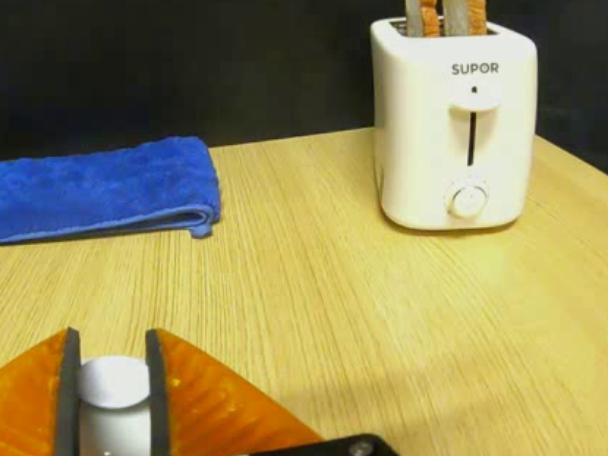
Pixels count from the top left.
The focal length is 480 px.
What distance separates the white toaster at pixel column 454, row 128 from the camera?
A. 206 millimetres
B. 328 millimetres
B
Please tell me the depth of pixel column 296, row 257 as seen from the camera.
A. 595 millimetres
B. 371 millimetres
B
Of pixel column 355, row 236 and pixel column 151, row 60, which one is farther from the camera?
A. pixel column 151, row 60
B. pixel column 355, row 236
A
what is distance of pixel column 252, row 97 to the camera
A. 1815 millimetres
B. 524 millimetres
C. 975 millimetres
B
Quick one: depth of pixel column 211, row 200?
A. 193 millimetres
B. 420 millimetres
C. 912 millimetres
B
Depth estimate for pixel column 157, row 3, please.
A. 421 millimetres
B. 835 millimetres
A
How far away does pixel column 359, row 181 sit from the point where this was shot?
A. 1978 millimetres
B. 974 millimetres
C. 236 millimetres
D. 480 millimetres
D
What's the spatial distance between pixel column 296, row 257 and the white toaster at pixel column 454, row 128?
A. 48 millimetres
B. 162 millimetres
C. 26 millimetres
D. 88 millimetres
B
